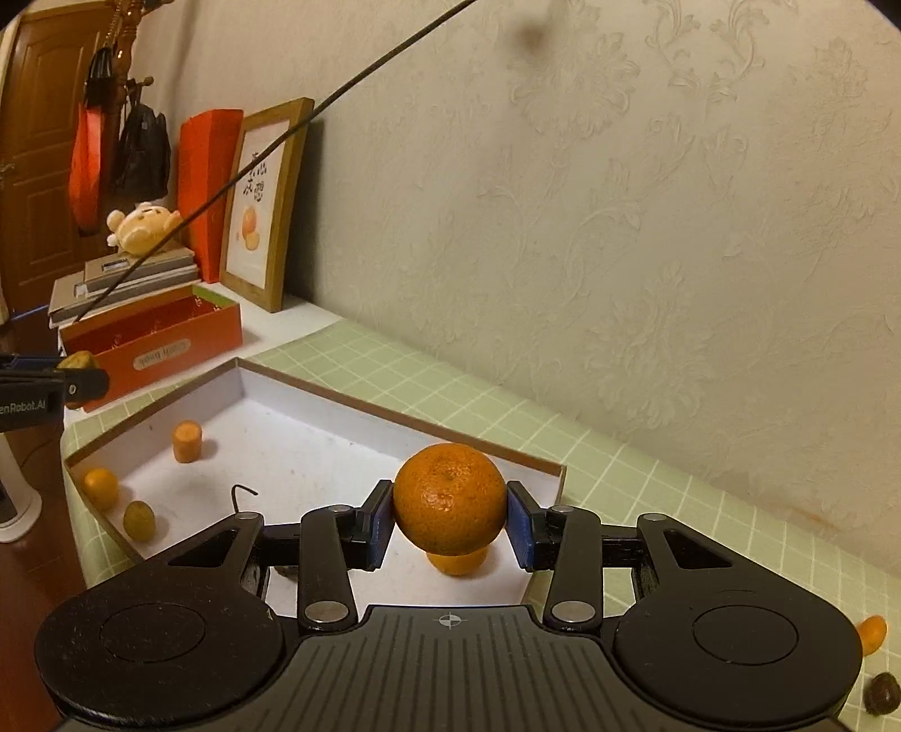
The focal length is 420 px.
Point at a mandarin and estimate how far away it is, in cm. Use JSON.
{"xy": [450, 496], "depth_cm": 12.1}
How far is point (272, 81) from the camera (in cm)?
59.6
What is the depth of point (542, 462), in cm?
29.9
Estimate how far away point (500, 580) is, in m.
0.25
